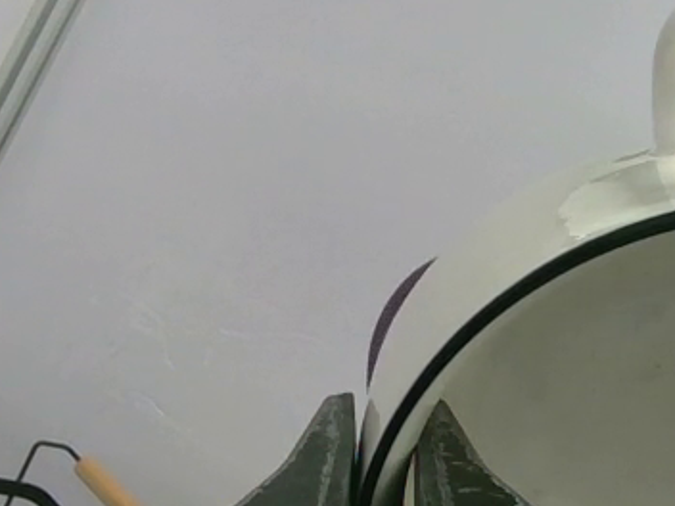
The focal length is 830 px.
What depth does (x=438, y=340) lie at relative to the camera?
117 mm

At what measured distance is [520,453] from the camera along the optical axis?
0.494 ft

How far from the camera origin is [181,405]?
82.5cm

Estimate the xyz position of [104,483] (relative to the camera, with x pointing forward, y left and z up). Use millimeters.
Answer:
(691, 192, -193)

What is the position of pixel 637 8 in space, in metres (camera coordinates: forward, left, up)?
(0.805, -0.294, 0.238)

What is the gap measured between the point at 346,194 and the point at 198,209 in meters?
0.149

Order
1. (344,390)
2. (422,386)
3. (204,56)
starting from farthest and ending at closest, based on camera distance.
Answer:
1. (204,56)
2. (344,390)
3. (422,386)

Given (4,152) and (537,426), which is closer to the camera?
(537,426)

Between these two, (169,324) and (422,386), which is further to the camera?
(169,324)

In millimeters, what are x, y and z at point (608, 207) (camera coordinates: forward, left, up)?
(114, -38, 6)

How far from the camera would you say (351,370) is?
805 millimetres

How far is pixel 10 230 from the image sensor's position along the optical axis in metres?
0.868

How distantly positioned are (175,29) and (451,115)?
11.52 inches

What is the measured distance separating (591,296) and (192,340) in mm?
717

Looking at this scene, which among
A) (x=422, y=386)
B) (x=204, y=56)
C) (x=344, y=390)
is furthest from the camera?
(x=204, y=56)

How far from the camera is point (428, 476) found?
0.344 feet

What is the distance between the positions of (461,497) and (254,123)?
0.772m

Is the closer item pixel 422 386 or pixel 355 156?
pixel 422 386

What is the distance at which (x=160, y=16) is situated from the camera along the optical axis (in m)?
0.869

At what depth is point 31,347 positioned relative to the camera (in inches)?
33.54

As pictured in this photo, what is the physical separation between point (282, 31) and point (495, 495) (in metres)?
0.798

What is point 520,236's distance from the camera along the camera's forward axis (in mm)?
121
